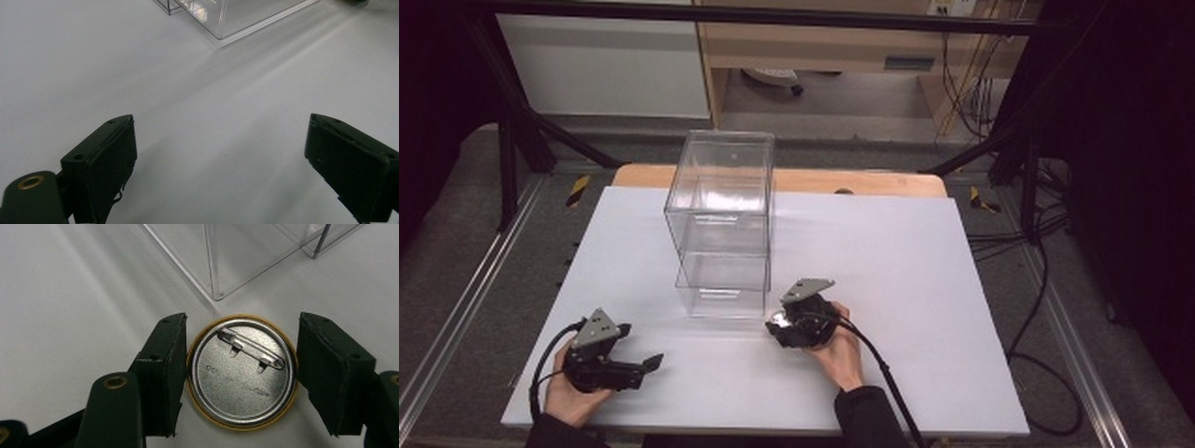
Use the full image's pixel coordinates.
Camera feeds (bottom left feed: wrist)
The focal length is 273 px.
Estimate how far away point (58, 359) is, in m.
0.121
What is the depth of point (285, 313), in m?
0.128
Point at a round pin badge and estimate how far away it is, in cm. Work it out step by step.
Position in the image: (243, 372)
Endpoints: (242, 316), (242, 430)
Apparent size = 430 - 316 = 114 px
True size ≈ 4.0 cm
Depth = focal length × true size / apparent size = 273 × 4.0 / 114 = 9.6 cm
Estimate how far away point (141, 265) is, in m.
0.145
